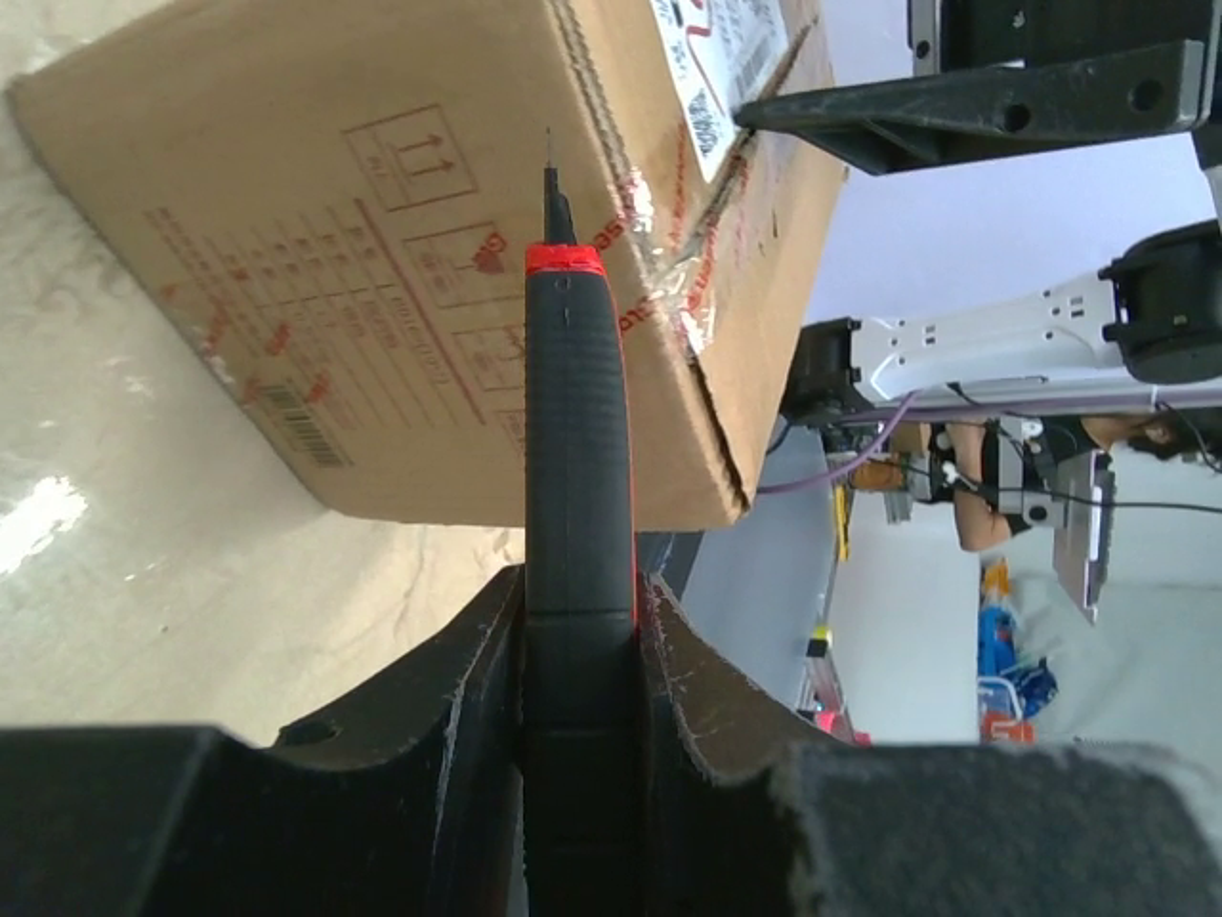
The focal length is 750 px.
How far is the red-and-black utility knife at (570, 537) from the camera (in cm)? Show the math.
Actual size ~ 1.6 cm
Endpoints: (527, 537), (632, 537)
Apparent size = 632 - 527 = 105 px
Distance = focal length * actual size / apparent size = 750 * 1.6 / 105 = 11.4 cm
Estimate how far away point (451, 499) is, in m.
0.279
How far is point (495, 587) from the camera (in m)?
0.129
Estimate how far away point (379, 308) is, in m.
0.221
